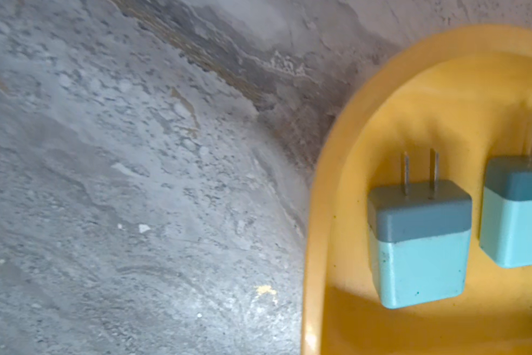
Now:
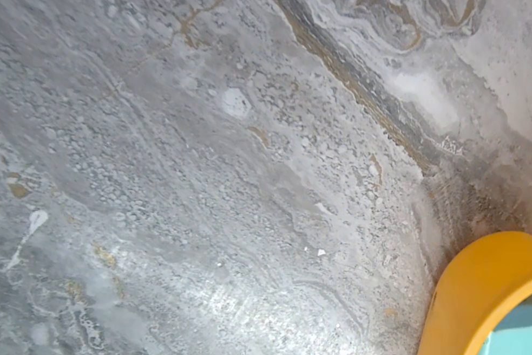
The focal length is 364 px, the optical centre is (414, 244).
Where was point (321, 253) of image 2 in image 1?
[144, 229]
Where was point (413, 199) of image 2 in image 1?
[253, 143]
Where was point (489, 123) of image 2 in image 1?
[333, 26]
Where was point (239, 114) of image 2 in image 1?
out of view
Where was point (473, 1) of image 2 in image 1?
out of view
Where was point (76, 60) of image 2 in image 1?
out of view
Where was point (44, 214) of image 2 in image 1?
out of view
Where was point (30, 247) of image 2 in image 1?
out of view
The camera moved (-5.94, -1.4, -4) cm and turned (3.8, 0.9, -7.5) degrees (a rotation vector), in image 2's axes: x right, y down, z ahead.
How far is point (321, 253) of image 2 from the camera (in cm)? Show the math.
In image 1: (144, 229)
Lens distortion: small
Without the rotation = (144, 229) rotated by (-3.8, -0.9, 7.5) degrees = (139, 217)
Parallax in x = 139 - 321 = -182 px
Pixels from centre = 139 - 414 = -275 px
Depth = (focal length × move right - pixels from centre × move ahead) / parallax = (364 × (-5.94) - (-275) × (-4)) / (-182) = (-2162.16 - 1100) / (-182) = -3262.16 / (-182) = 17.9 cm
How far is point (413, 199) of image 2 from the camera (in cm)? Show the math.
In image 1: (253, 143)
Lens distortion: small, but non-square pixels can throw off triangulation
Estimated depth ≈ 18.2 cm
